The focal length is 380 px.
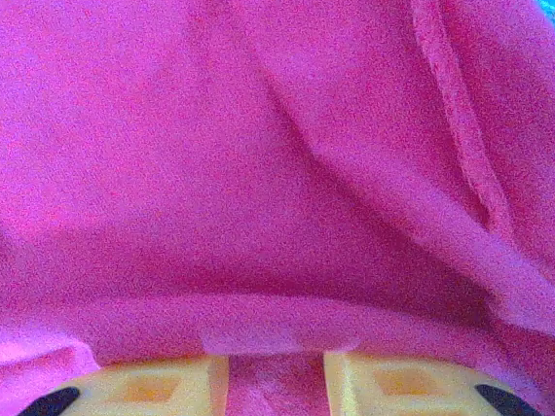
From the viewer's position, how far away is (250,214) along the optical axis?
0.283ft

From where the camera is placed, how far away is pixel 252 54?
0.275 feet

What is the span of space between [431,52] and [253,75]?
0.039m

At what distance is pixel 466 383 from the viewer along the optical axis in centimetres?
6.5

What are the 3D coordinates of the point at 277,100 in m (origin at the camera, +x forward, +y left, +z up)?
(0.084, 0.000, 0.024)

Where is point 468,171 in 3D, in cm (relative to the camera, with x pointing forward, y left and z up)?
(7.8, -3.9, 0.7)

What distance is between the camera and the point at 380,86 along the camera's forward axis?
3.30 inches

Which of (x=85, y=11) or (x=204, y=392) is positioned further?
(x=85, y=11)

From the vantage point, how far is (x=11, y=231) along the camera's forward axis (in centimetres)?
8.7

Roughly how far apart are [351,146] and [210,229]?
3.6 cm

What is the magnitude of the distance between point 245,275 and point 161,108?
42 millimetres

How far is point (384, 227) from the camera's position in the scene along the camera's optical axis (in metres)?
0.083

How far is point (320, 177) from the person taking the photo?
86 mm

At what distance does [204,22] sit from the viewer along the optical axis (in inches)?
3.34

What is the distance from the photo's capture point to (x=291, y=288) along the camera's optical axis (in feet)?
0.269

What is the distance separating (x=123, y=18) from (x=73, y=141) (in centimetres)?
3.1

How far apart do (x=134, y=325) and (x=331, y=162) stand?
0.169 ft

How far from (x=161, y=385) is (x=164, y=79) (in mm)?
64

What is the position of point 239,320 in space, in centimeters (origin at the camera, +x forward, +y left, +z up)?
(7.3, 0.7, -2.2)
